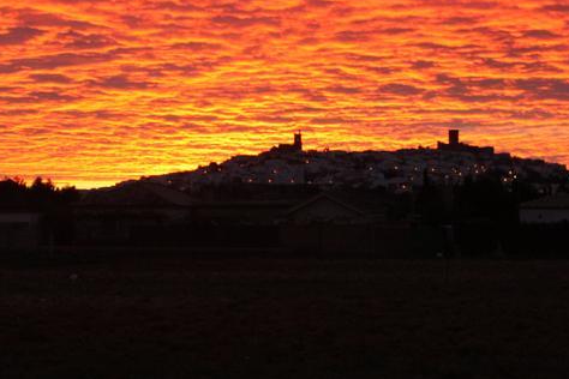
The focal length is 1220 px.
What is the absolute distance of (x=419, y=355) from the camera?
61.9 ft

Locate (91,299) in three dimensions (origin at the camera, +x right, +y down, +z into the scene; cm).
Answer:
(-488, 278, 3115)

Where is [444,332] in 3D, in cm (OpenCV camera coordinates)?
(291, 260, 2207)

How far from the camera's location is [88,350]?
19476 millimetres

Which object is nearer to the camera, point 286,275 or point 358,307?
point 358,307

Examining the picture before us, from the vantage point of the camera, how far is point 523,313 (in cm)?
2595

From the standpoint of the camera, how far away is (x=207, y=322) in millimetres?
24053

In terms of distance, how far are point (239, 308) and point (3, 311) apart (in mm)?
5175

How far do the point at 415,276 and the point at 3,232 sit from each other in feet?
123

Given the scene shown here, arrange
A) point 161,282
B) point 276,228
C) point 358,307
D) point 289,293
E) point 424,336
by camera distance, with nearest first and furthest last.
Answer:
1. point 424,336
2. point 358,307
3. point 289,293
4. point 161,282
5. point 276,228

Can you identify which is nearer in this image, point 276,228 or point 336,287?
point 336,287

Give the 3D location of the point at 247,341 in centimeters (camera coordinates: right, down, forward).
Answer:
(-62, 257, 2070)

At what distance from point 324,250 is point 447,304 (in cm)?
3566

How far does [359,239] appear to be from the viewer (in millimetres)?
64206

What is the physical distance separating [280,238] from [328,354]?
161ft

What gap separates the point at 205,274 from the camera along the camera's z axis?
146ft

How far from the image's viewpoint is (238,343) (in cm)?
2035

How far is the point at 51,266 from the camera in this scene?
49511 millimetres

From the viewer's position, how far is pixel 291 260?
56376 mm

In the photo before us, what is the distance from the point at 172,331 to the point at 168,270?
25.3 meters

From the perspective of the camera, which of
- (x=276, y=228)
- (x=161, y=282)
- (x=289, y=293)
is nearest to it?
(x=289, y=293)

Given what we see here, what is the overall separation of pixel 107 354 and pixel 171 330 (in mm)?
3499

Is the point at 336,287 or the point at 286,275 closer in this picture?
the point at 336,287
